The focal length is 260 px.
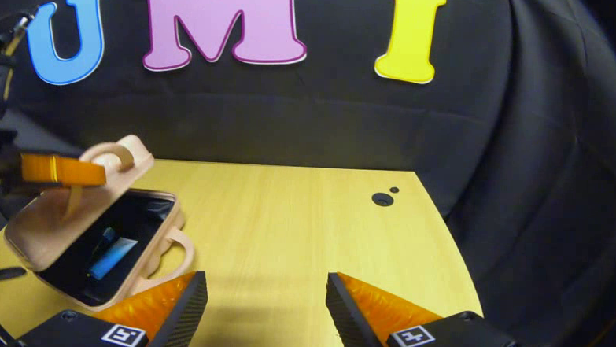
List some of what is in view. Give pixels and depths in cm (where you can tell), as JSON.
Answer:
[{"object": "suitcase", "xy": [72, 228]}, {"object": "light wooden desk", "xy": [293, 248], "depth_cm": 47.0}, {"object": "glossy plastic tube", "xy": [109, 257], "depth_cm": 35.4}]

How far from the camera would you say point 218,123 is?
587 mm

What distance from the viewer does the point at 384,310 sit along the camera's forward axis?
98 mm

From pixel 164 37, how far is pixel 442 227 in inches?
31.37

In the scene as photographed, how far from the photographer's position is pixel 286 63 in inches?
19.09

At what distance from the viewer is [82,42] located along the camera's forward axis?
0.334 meters

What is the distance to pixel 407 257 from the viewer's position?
1.496 feet

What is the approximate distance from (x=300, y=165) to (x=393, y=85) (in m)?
0.352

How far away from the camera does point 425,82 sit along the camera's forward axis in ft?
1.751

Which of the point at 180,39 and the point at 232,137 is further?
the point at 232,137

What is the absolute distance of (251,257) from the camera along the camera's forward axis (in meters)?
0.440

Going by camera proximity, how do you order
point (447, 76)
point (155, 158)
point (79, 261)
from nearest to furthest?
point (79, 261) < point (447, 76) < point (155, 158)

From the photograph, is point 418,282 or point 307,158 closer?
point 418,282

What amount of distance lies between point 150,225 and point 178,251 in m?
0.104

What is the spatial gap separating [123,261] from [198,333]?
9.09 inches

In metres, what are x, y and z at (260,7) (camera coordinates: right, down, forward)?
(-0.077, -0.372, 0.389)

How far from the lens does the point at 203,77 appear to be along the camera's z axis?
48.8cm

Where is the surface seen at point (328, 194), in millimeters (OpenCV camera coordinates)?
(52, 60, 628)
